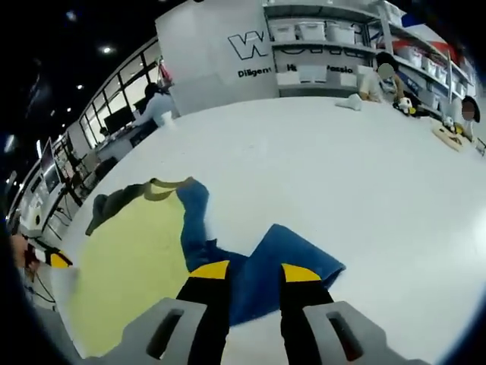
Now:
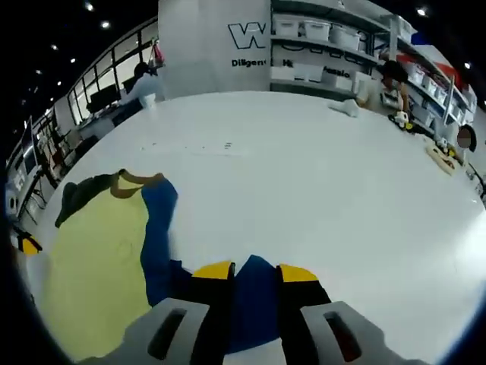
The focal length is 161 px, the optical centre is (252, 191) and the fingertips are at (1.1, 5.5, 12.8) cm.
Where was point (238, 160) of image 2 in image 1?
[259, 160]
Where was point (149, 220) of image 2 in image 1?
[186, 214]
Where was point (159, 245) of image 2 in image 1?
[198, 235]
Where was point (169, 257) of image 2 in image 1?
[207, 240]
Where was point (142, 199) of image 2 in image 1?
[177, 198]
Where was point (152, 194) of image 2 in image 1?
[186, 193]
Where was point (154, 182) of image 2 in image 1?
[186, 185]
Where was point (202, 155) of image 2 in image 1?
[227, 158]
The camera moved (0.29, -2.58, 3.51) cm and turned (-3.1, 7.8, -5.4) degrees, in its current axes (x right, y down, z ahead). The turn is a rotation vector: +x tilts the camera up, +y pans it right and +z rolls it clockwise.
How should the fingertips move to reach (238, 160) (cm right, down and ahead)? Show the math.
Match in image 1: (259, 160)
Lens distortion: small
Corrected for the turn = (259, 160) rotated by (3.1, -7.8, 5.4) degrees = (240, 151)
Disparity in y = 151 - 160 = -9 px, too small to triangulate
Estimated depth ≈ 26.5 cm
Right of the camera ≈ -2.5 cm
Down from the camera ≈ -5.1 cm
Offset = (right, down, depth) - fingertips = (-2.5, -5.1, 26.5) - (1.1, 5.5, 12.8) = (-3.6, -10.6, 13.7) cm
Is that point where the fingertips would close? no
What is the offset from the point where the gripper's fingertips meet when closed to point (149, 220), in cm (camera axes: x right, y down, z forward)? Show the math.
Match in image 1: (186, 214)
Lens distortion: too large to triangulate
Estimated depth ≈ 16.5 cm
Right of the camera ≈ -12.7 cm
Down from the camera ≈ 3.5 cm
Offset = (right, down, depth) - fingertips = (-12.7, 3.5, 16.5) - (1.1, 5.5, 12.8) = (-13.8, -2.0, 3.7) cm
Is that point where the fingertips would close? no
